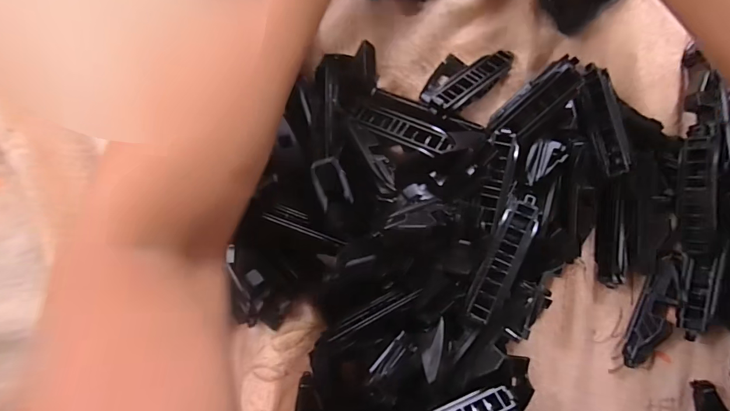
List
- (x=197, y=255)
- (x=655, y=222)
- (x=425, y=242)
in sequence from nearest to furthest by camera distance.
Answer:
(x=197, y=255) → (x=425, y=242) → (x=655, y=222)

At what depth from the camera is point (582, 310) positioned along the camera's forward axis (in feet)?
0.890

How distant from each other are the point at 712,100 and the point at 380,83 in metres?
0.222

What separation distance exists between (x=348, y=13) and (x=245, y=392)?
275 millimetres

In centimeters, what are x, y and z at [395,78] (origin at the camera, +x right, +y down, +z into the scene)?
(2.2, -8.9, 27.6)

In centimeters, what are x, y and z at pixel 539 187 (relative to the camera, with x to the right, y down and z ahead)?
(11.3, -1.2, 25.5)

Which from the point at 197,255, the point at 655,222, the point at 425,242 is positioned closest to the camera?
the point at 197,255

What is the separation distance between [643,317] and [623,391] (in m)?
0.056

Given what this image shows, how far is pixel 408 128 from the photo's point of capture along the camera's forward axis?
256mm

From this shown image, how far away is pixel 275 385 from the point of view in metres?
0.259

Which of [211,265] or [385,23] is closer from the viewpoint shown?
[211,265]

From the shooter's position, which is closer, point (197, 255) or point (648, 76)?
point (197, 255)

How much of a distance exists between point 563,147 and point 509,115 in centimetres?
4.0

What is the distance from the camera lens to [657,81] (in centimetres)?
28.1

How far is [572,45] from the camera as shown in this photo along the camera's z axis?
28.5 centimetres

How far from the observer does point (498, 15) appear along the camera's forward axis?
281 millimetres

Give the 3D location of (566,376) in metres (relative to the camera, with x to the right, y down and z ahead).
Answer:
(0.140, 0.119, 0.272)

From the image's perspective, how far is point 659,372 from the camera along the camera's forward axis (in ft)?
0.905

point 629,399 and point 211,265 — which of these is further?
point 629,399

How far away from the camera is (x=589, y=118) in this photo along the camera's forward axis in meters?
0.263

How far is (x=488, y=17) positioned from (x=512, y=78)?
0.047m

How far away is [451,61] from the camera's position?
0.925 ft

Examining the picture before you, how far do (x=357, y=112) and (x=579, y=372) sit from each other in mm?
237
